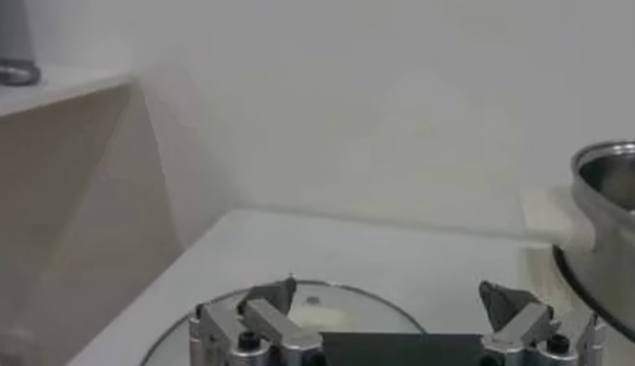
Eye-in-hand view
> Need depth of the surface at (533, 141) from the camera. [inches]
The estimated depth of the surface at (533, 141) from the camera is 25.1 inches.
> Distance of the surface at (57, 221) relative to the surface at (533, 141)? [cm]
The surface at (533, 141) and the surface at (57, 221) are 84.1 centimetres apart.
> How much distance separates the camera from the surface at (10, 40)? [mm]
The surface at (10, 40) is at a depth of 813 millimetres.
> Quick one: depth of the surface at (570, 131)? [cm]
In camera coordinates, the surface at (570, 131) has a depth of 61.7 centimetres.
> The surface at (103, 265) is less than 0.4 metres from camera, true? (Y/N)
N.
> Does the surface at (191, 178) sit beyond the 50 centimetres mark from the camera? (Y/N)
Y.
